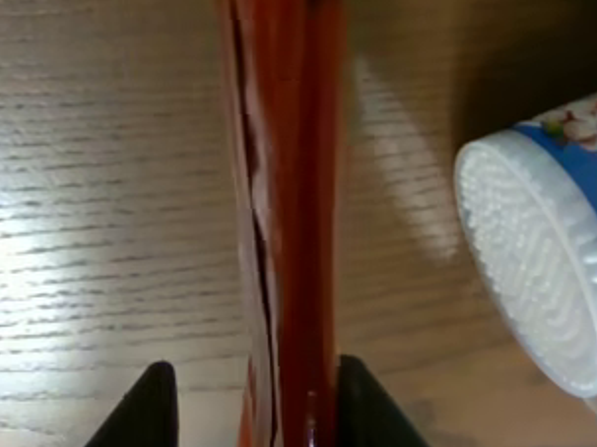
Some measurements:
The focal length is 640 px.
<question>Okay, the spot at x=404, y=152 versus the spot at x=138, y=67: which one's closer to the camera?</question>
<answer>The spot at x=138, y=67 is closer.</answer>
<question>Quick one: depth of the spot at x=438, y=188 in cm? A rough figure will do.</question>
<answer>Around 21 centimetres.</answer>
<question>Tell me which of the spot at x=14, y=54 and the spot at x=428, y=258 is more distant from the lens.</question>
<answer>The spot at x=428, y=258 is farther.</answer>
